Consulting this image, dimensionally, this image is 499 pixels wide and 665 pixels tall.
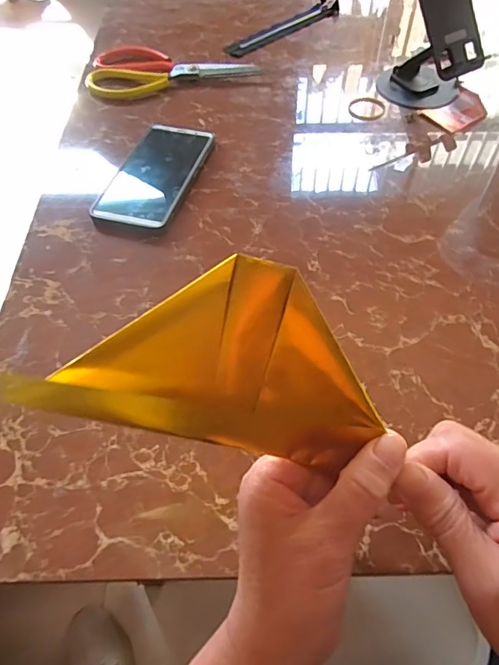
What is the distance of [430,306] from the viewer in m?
0.386

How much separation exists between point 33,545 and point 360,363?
0.251 metres

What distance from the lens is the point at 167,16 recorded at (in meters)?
0.683

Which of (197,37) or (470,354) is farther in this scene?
(197,37)

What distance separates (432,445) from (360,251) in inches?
9.25

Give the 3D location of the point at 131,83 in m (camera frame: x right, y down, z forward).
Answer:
(-0.144, -0.304, 0.578)

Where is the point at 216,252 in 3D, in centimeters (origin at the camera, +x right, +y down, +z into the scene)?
(-2.9, -7.1, 42.1)

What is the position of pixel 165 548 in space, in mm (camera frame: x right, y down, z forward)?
(-51, 131, 285)

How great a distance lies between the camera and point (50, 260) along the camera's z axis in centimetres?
42.2

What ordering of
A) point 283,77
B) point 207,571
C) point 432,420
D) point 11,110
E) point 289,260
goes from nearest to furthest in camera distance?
point 207,571 → point 432,420 → point 289,260 → point 283,77 → point 11,110

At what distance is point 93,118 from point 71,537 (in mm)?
459

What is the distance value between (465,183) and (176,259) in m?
0.299

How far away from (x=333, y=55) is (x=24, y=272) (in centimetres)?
48.1

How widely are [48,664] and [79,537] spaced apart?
1.929 ft

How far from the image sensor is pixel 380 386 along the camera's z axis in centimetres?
34.4

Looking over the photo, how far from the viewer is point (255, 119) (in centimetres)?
53.6

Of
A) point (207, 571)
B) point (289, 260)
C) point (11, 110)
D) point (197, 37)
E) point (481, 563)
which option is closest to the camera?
point (481, 563)

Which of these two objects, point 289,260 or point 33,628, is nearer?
point 289,260

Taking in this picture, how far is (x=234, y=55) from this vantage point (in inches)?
24.45

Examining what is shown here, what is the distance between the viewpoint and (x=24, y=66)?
1835mm

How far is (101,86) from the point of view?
574mm

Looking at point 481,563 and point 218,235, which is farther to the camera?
point 218,235

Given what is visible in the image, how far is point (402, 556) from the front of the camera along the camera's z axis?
0.281 metres
